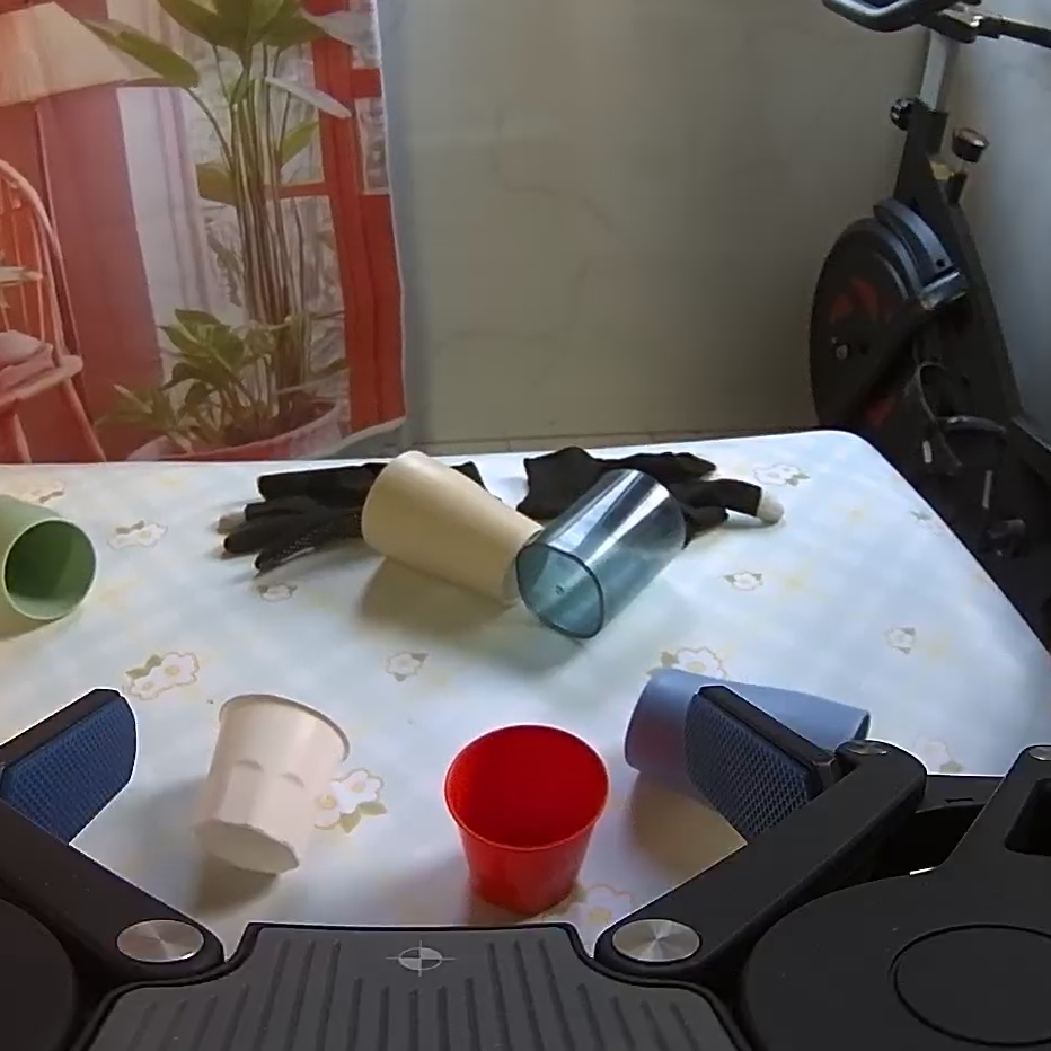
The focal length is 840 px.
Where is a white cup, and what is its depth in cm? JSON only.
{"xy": [270, 782], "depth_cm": 34.9}
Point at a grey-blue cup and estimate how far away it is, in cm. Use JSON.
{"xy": [659, 725], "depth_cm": 36.3}
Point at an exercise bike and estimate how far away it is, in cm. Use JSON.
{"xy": [935, 342], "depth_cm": 101.7}
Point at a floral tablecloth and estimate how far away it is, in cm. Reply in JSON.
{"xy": [405, 612], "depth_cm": 51.9}
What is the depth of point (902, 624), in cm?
46.4
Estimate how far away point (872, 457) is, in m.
0.637
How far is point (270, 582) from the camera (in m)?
0.553
